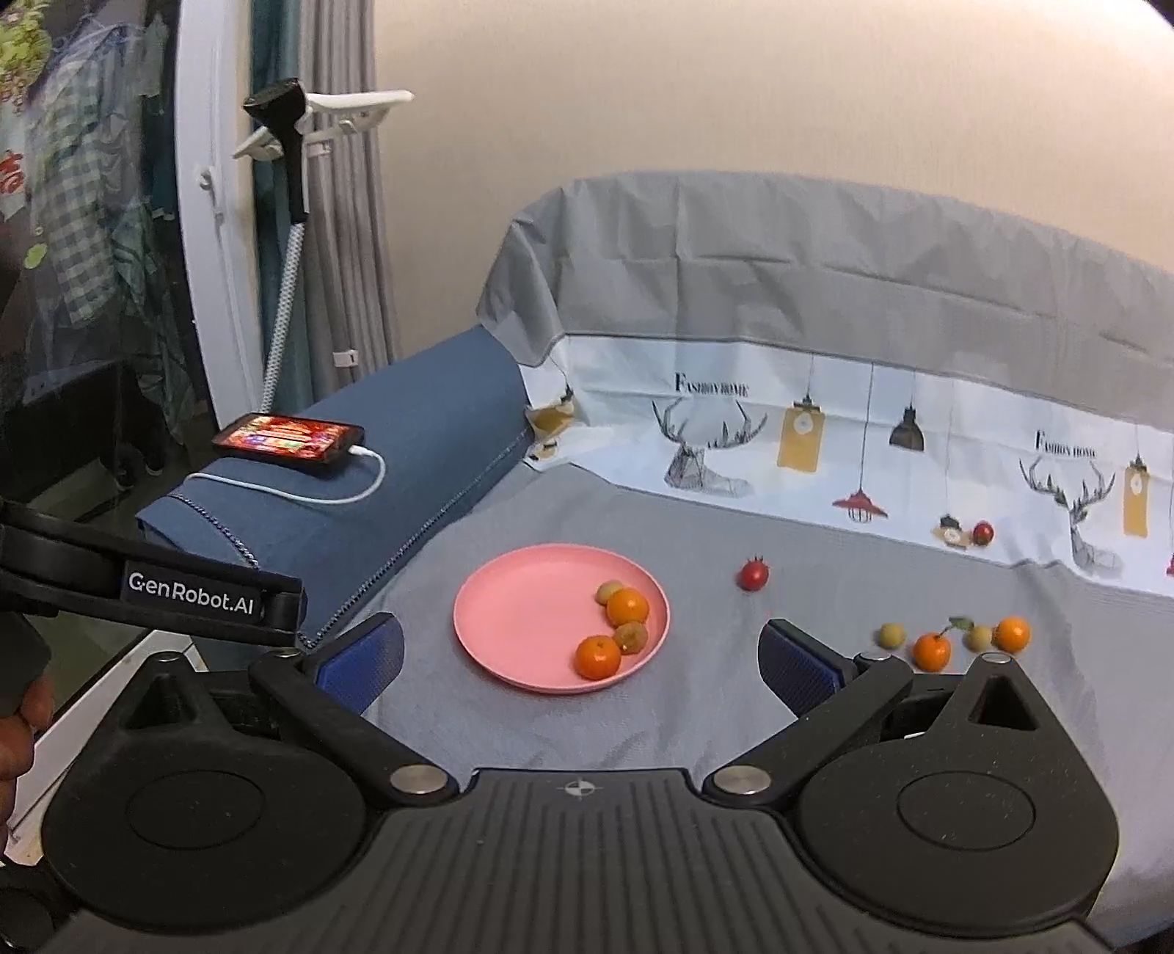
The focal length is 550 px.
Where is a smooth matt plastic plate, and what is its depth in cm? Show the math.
Location: (523, 614)
Edges: (453, 618), (668, 618)
Apparent size = 668 − 453 = 215 px
Real size ≈ 19.8 cm
Distance = focal length × real size / apparent size = 550 × 19.8 / 215 = 50.7 cm
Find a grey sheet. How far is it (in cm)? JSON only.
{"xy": [719, 690], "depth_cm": 43.6}
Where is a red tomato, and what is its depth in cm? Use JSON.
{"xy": [752, 577], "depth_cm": 55.5}
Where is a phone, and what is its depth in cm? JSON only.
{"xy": [291, 442], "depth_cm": 47.7}
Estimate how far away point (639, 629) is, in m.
0.475
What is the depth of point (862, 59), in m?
0.626
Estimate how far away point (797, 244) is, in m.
0.707
